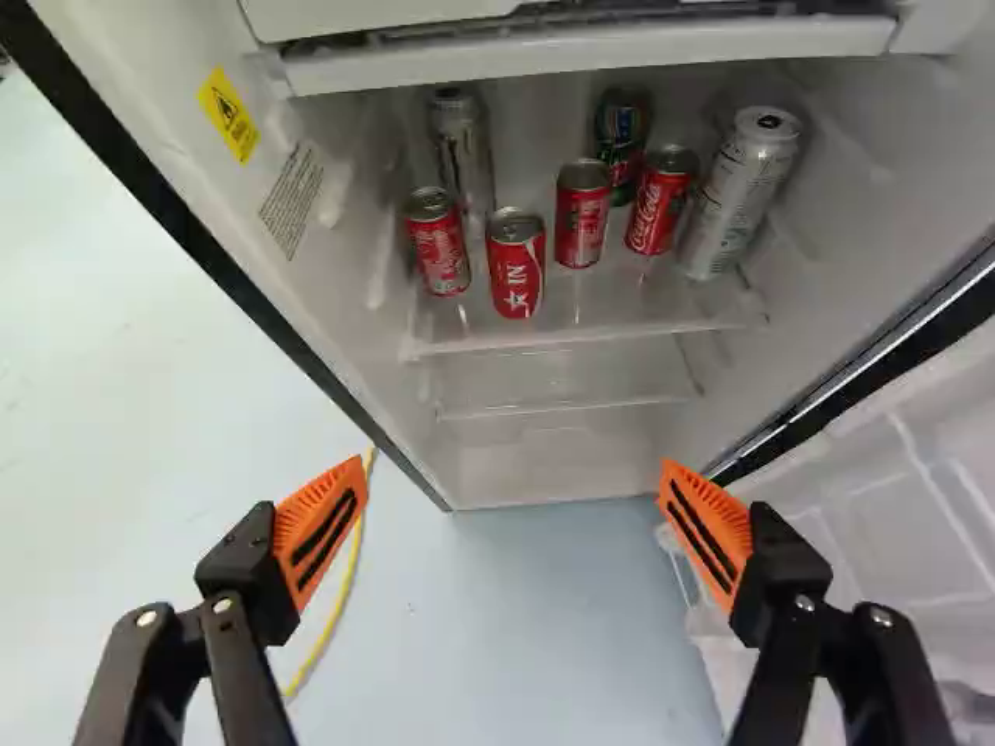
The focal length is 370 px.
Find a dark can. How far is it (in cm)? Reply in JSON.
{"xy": [432, 226], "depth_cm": 35.7}
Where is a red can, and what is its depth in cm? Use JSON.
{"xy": [516, 232], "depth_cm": 33.6}
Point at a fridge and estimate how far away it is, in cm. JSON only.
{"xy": [330, 123], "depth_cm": 26.9}
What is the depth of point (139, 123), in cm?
13.3
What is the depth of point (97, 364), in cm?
90.7
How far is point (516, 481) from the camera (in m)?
0.697
